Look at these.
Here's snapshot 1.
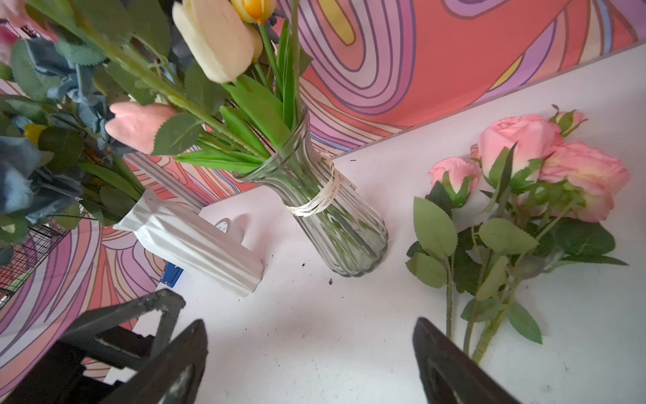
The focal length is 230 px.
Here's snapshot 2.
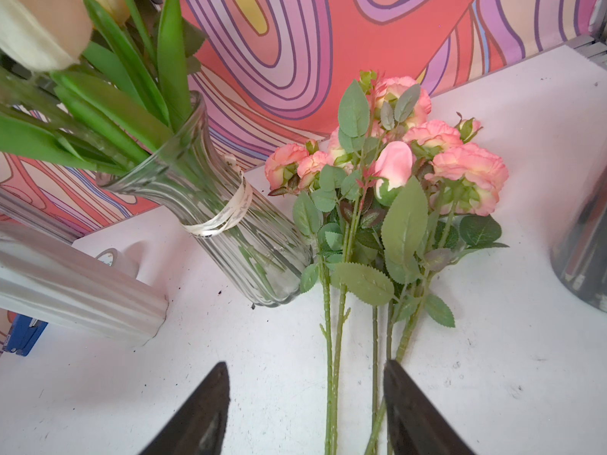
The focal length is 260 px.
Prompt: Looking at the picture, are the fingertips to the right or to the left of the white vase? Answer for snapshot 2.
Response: right

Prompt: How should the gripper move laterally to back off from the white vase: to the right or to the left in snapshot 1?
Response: right

